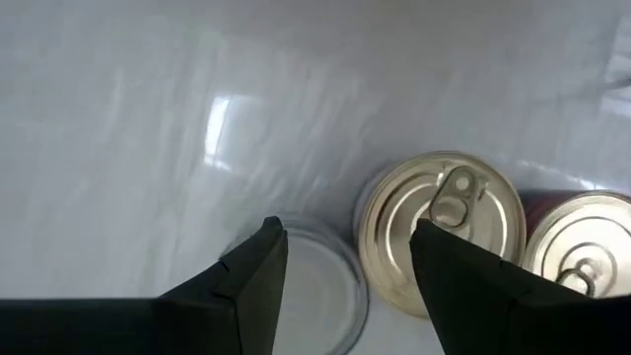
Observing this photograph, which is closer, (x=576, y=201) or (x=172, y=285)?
(x=576, y=201)

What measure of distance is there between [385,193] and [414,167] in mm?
20

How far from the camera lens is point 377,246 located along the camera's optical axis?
0.165 meters

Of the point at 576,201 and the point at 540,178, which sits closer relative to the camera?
the point at 576,201

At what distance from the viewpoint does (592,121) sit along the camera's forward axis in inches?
8.29

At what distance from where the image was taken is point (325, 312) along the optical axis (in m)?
0.191

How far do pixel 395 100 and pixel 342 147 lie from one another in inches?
1.76

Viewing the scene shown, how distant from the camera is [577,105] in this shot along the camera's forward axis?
0.686ft

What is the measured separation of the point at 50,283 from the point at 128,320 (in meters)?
0.211

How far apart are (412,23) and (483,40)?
48 millimetres

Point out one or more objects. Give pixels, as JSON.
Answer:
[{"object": "silver-lid can", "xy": [315, 286]}]

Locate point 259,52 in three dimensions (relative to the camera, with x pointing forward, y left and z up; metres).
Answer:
(0.190, 0.035, 0.077)

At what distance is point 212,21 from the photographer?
0.187 m

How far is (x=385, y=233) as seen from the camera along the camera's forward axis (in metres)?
0.165

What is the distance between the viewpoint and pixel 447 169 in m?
0.164

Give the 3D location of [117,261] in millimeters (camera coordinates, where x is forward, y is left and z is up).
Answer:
(190, 121, -49)

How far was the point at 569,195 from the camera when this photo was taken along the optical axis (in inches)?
6.85

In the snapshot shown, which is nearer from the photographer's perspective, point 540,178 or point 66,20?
point 66,20
